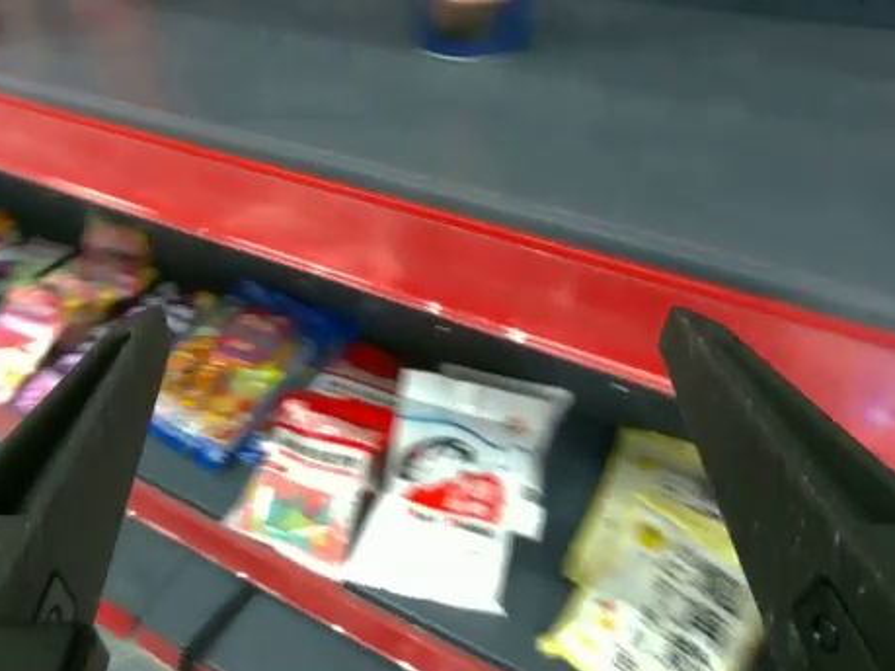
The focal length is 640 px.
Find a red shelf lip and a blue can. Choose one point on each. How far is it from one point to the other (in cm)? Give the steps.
Red shelf lip: at (418, 650), depth ≈ 56.2 cm
Blue can: at (470, 39), depth ≈ 34.9 cm
Difference across the image ≈ 43.1 cm
Depth difference = 56.2 − 34.9 = 21.3 cm
Total distance = √(difference across the image² + depth difference²) = √(43.1² + 21.3²) = 48.1 cm
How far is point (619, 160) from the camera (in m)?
0.272
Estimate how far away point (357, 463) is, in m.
0.625
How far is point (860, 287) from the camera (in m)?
0.207
